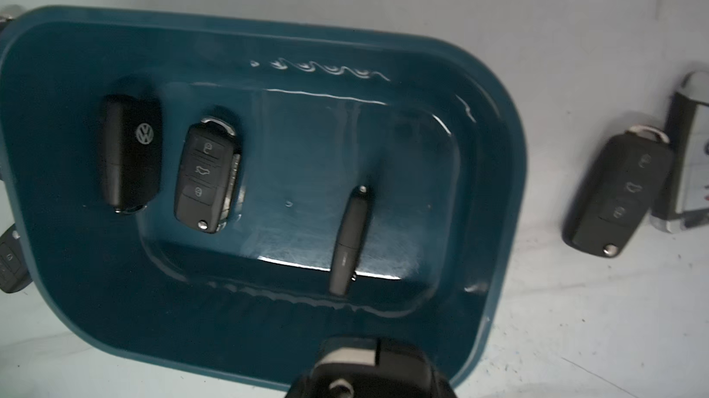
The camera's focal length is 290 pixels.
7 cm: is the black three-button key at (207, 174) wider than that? nope
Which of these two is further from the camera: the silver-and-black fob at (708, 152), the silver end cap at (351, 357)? the silver-and-black fob
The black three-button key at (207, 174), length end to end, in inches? Roughly 2.4 in.
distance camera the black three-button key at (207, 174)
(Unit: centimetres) Its depth is about 17.4 cm.
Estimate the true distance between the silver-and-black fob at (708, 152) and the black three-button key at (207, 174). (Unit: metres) Just about 0.274 m.
